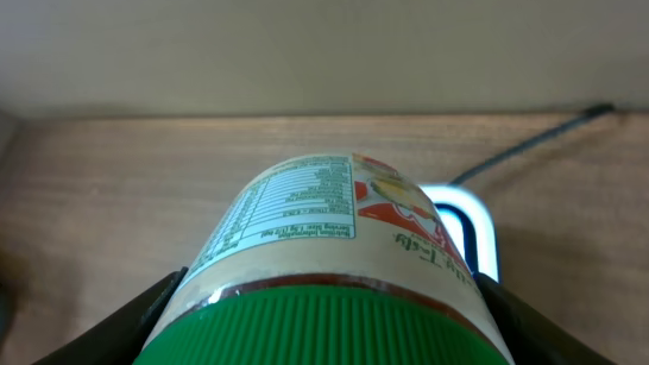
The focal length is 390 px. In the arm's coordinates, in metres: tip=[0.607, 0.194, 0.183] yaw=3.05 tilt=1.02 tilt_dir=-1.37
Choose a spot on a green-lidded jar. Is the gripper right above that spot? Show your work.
Green-lidded jar: pixel (328, 281)
Going straight down, the gripper lands at: (328, 291)
Offset right in the picture ≈ 0.016 m
Offset up in the picture ≈ -0.006 m (measured parallel to the ground, though from here the point appears above the landing spot)
Picture right, in the arm's axes = (cos(yaw), sin(yaw)) = (cos(3.05), sin(3.05)) = (-0.996, 0.091)
Picture up, in the arm's axes = (-sin(yaw), cos(yaw)) = (-0.091, -0.996)
Move = offset right × picture right + offset up × picture up = 0.016 × (-0.996, 0.091) + (-0.006) × (-0.091, -0.996) = (-0.015, 0.007) m
New position = tip + move = (0.607, 0.194) + (-0.015, 0.007) = (0.592, 0.201) m
Distance to move = √((-0.015)² + 0.007²) = 0.017 m
Lined up (within 0.02 m)? 0.017 < 0.02, so yes
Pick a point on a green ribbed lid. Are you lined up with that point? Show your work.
Green ribbed lid: pixel (283, 325)
Going straight down, the gripper lands at: (328, 291)
Offset right in the picture ≈ 0.011 m (measured parallel to the ground, though from here the point appears left of the landing spot)
Offset up in the picture ≈ -0.012 m
Picture right, in the arm's axes = (cos(yaw), sin(yaw)) = (cos(3.05), sin(3.05)) = (-0.996, 0.091)
Picture up, in the arm's axes = (-sin(yaw), cos(yaw)) = (-0.091, -0.996)
Move = offset right × picture right + offset up × picture up = 0.011 × (-0.996, 0.091) + (-0.012) × (-0.091, -0.996) = (-0.010, 0.013) m
New position = tip + move = (0.607, 0.194) + (-0.010, 0.013) = (0.597, 0.207) m
Distance to move = √((-0.010)² + 0.013²) = 0.016 m
Lined up (within 0.02 m)? 0.016 < 0.02, so yes
